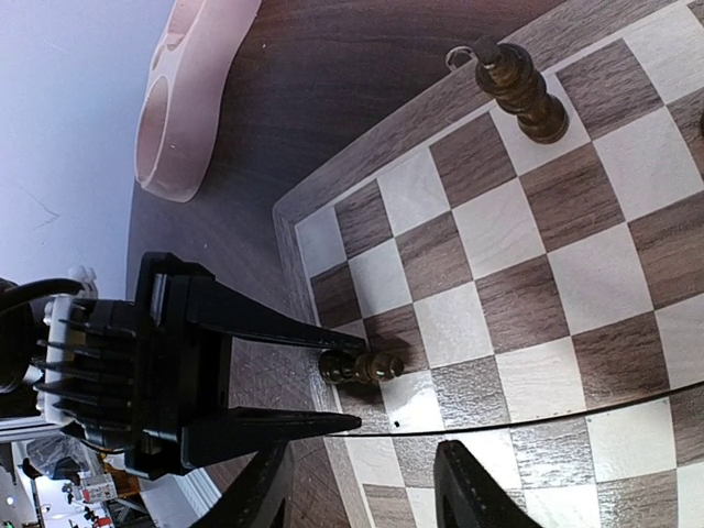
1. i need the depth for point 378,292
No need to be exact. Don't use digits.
Seventeen centimetres
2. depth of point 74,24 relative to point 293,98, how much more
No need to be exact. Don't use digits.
Eighteen centimetres
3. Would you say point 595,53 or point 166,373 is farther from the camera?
Point 166,373
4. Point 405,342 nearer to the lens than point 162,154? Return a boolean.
True
